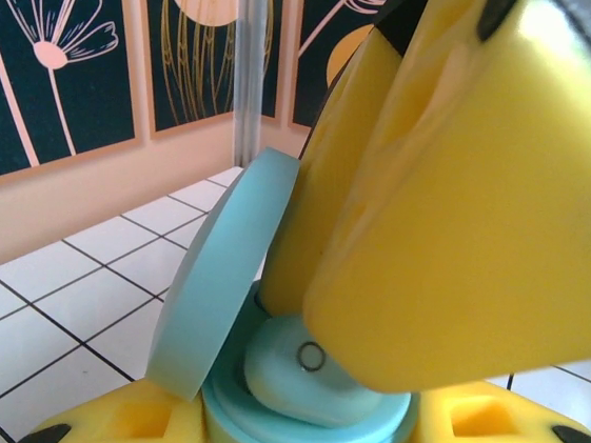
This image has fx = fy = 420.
the open teal case located at (225,280) to the teal earbud located at (299,373) dist (millimeters): 19
the open teal case located at (225,280) or the spot at pixel (525,154) in front: spot at pixel (525,154)
the teal earbud located at (299,373) vs the spot at pixel (293,148) farther: spot at pixel (293,148)
estimated depth of the spot at pixel (114,214) (millimeters): 686
estimated 3D distance, the spot at pixel (114,214) to the spot at pixel (525,154) (millimeters): 725
the spot at pixel (253,241) depth (from camera) (millimeters): 61
depth of the spot at pixel (230,358) (millimeters): 74
depth order the spot at pixel (345,414) vs the spot at pixel (80,350) - farther: spot at pixel (80,350)
